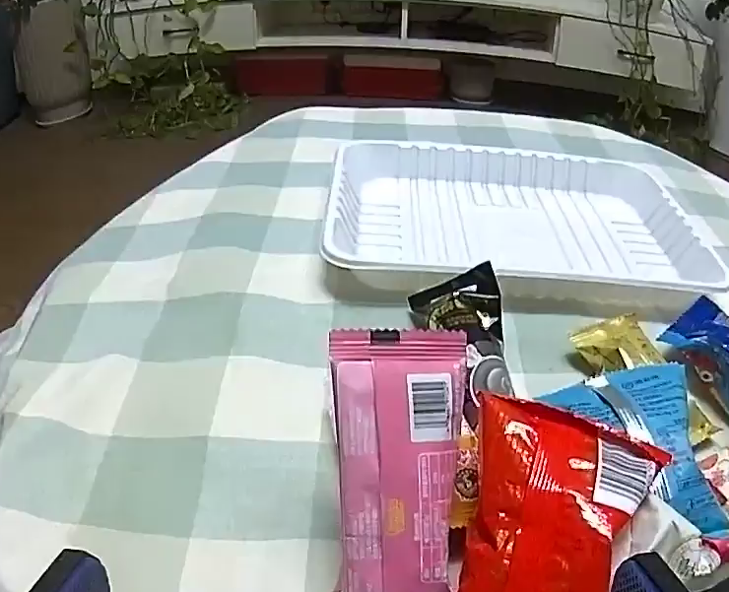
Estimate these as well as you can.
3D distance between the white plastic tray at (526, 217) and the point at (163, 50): 181.9 centimetres
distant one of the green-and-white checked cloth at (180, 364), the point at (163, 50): The point at (163, 50)
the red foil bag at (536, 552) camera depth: 19.0 centimetres
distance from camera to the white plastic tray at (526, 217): 47.8 centimetres
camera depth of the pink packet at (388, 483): 20.6 centimetres
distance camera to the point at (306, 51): 202.5 centimetres
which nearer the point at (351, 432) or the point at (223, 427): The point at (351, 432)
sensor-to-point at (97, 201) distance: 154.0 centimetres
